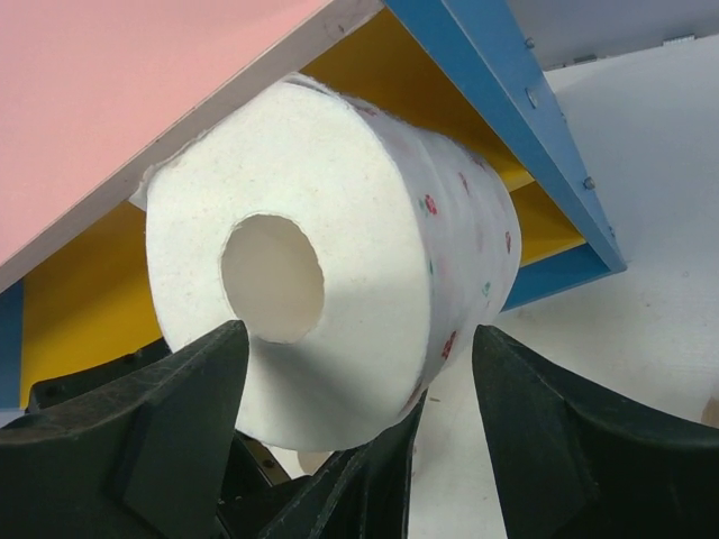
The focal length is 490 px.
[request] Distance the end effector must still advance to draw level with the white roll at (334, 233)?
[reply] The approach depth from the fingertips to the white roll at (334, 233) is about 0.8 centimetres.
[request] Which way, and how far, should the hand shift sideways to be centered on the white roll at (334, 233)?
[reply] The lateral move that lines the hand up with the white roll at (334, 233) is 0.6 centimetres left.
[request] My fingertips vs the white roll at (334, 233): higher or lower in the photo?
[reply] The fingertips are lower in the photo.
